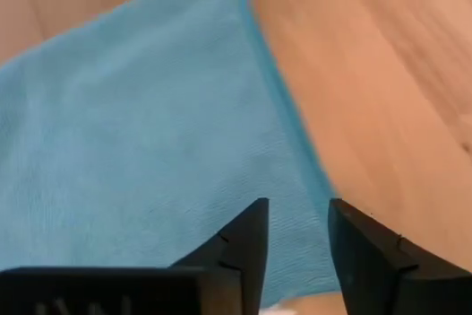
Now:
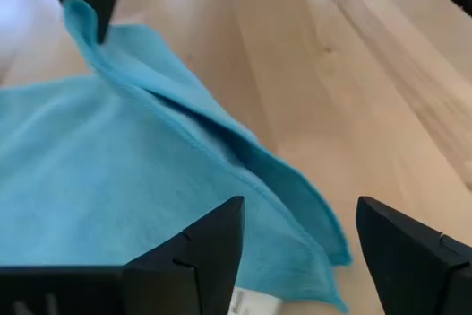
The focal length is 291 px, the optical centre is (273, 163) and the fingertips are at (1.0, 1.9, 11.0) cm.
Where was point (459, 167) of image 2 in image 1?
[454, 123]
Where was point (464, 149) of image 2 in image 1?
[459, 97]
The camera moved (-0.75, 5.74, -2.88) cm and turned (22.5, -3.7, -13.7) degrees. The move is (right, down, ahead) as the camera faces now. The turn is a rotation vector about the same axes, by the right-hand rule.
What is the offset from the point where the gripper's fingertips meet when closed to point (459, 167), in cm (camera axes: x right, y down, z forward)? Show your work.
Match in image 1: (454, 123)
Lens distortion: small
With the camera's turn undone = (454, 123) rotated by (-22.5, 3.7, 13.7) degrees = (483, 291)
Disparity in y = 291 - 167 = 124 px
Pixels from centre = 291 - 163 = 128 px
Depth = (focal length · move down - pixels from centre · move ahead) / disparity = (291 · 5.74 - 128 · (-2.88)) / 124 = (1670.34 - (-368.64)) / 124 = 2038.98 / 124 = 16.4 cm
Right of the camera ≈ 10.6 cm
Down from the camera ≈ 0.2 cm
Offset = (right, down, depth) - fingertips = (10.6, 0.2, 16.4) - (1.0, 1.9, 11.0) = (9.6, -1.7, 5.4) cm
Is that point where the fingertips would close? no
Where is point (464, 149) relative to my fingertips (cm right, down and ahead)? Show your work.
Match in image 1: (459, 97)
Lens distortion: small
With the camera's turn undone = (459, 97) rotated by (-22.5, 3.7, 13.7) degrees = (488, 263)
Disparity in y = 263 - 149 = 114 px
Pixels from centre = 263 - 163 = 100 px
Depth = (focal length · move down - pixels from centre · move ahead) / disparity = (291 · 5.74 - 100 · (-2.88)) / 114 = (1670.34 - (-288)) / 114 = 1958.34 / 114 = 17.2 cm
Right of the camera ≈ 11.5 cm
Down from the camera ≈ -0.8 cm
Offset = (right, down, depth) - fingertips = (11.5, -0.8, 17.2) - (1.0, 1.9, 11.0) = (10.5, -2.7, 6.2) cm
Is that point where the fingertips would close? no
